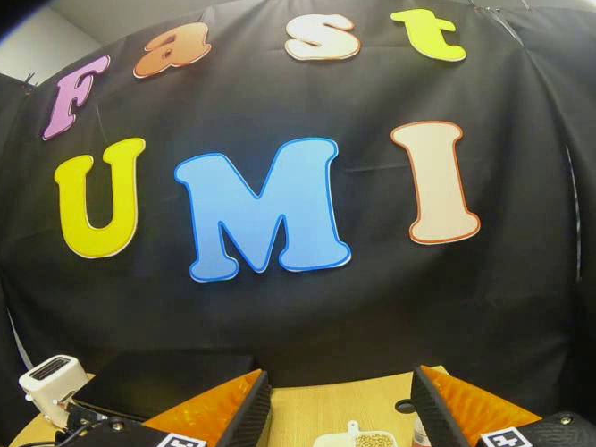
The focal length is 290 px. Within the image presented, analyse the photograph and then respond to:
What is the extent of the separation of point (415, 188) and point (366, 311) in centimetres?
31.6

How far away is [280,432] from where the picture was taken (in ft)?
1.40

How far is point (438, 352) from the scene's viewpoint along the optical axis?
1.800 feet

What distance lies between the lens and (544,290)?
0.51 m

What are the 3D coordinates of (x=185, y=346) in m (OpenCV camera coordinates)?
(-0.280, 0.320, 0.590)

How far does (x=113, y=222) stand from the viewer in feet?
1.94

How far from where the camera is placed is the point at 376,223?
569mm

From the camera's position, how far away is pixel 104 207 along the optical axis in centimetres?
59.0

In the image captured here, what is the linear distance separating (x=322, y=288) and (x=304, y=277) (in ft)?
0.15

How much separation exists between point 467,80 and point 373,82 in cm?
26.6

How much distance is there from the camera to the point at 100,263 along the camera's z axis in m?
0.59

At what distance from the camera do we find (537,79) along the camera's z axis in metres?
0.51

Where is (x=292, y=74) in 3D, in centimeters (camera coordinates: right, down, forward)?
(-2.4, -39.9, 59.1)

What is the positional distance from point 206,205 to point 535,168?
2.597ft

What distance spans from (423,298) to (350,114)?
0.48m

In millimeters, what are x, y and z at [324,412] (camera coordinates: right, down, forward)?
(43, 442, 472)

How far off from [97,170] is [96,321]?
440 mm

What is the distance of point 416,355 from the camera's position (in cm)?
55.5
